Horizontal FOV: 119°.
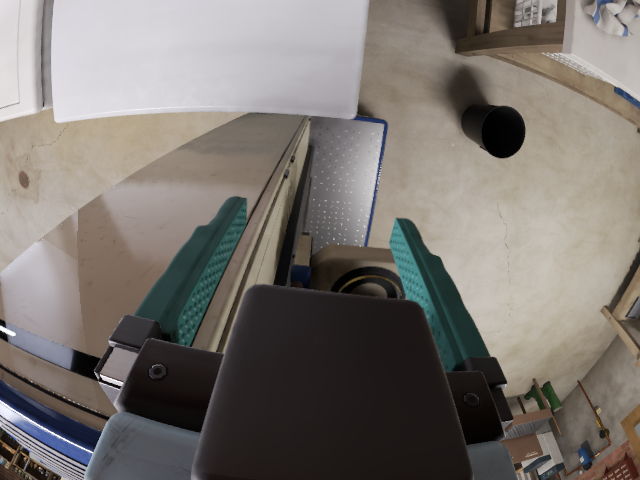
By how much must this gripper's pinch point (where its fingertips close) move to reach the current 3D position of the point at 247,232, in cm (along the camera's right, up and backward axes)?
(-7.2, -0.3, -13.1)

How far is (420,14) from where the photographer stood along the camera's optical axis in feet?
3.644

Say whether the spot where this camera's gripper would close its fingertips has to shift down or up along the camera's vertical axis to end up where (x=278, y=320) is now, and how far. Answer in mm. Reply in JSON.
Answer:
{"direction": "down", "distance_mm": 22}

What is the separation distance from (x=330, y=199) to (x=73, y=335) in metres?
1.308

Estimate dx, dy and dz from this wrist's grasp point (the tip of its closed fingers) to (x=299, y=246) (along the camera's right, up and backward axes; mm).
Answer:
(-33, -21, -331)

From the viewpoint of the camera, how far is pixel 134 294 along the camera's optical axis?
0.197 metres

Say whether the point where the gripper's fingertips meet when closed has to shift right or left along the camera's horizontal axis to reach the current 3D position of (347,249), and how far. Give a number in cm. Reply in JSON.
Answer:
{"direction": "right", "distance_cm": 4.9}

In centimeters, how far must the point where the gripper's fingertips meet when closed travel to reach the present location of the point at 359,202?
127.8

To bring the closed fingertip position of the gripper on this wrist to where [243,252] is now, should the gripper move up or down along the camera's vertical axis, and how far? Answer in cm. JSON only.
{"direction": "down", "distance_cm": 2.2}

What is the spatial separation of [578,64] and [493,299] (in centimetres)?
160.1

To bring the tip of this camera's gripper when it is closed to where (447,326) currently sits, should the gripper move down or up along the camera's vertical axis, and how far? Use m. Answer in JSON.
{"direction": "down", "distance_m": 0.039}

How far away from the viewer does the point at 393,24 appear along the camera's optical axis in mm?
1146

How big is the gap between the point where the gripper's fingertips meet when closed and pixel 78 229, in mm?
280

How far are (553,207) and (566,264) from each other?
55.8 centimetres

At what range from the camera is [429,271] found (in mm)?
120

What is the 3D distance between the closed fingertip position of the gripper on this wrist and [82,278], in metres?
0.203

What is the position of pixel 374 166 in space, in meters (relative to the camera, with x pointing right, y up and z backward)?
(0.243, 0.327, -1.335)

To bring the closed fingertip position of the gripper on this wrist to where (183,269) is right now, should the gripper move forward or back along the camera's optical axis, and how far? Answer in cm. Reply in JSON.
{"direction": "back", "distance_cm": 6.9}

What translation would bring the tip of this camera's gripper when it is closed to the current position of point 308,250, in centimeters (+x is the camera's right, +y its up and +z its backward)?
(-1.8, -2.7, -32.2)

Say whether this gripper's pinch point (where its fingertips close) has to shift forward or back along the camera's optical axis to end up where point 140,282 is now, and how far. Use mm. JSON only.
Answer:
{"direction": "forward", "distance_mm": 41}
